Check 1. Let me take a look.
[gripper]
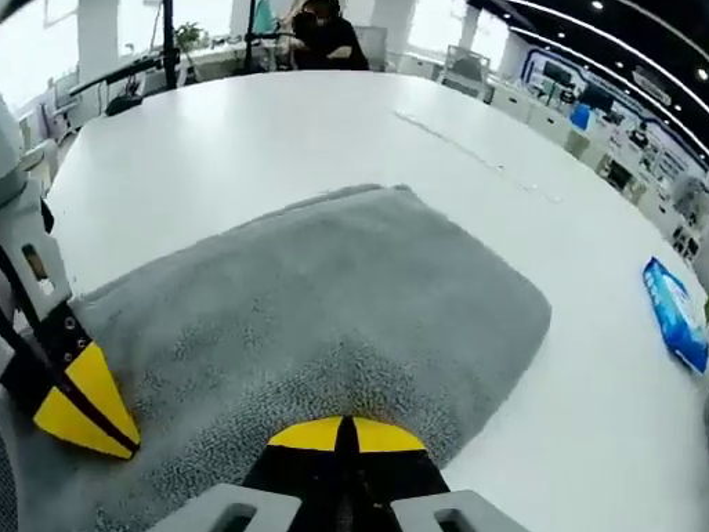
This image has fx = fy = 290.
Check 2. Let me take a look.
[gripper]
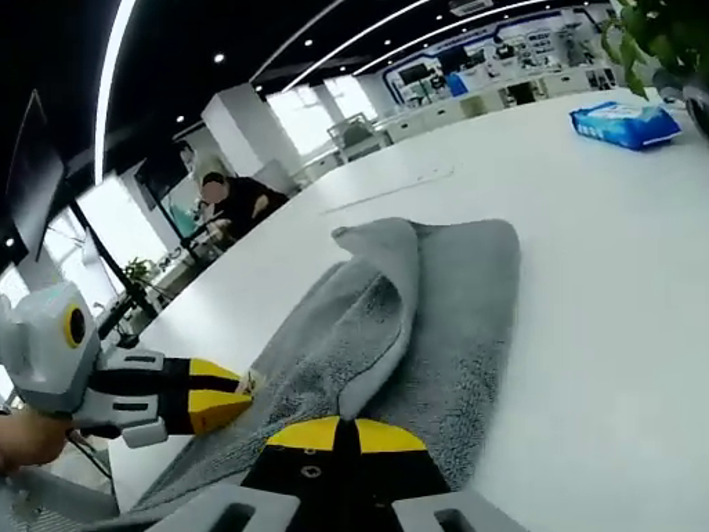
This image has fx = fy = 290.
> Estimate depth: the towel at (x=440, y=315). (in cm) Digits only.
14.4
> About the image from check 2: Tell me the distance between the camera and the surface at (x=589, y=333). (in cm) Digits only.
10.8
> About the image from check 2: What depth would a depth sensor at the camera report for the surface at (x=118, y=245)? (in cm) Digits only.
290.5
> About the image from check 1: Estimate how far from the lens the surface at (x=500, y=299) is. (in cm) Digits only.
16.5
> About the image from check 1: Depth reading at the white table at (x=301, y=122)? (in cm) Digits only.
37.7
